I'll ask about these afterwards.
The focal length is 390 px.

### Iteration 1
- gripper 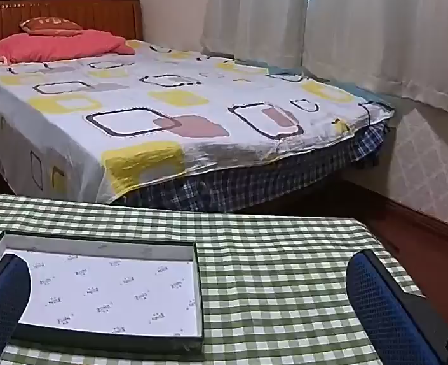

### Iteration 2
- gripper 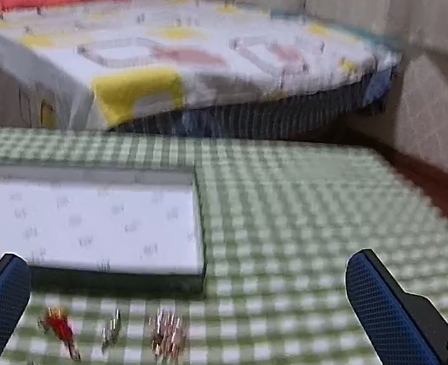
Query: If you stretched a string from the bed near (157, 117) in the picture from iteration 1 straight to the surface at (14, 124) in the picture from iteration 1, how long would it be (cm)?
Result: 55.2
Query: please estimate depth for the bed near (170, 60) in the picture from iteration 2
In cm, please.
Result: 92.3
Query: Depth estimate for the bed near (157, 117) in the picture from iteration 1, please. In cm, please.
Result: 113.3
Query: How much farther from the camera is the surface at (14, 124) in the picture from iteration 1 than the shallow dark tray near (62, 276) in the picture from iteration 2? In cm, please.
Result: 86.9
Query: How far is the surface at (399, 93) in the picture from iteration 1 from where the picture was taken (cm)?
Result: 166.9
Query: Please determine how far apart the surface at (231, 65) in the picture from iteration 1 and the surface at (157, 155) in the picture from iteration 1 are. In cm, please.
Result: 146.7
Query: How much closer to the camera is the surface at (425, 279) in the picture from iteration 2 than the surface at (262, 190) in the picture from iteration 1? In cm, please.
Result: 81.0
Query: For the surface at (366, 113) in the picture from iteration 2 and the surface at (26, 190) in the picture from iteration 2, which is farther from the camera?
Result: surface at (366, 113) in the picture from iteration 2
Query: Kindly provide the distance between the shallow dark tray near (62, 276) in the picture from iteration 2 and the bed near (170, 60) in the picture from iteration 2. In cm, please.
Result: 69.1
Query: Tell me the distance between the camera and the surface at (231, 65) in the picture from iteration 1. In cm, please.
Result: 221.8
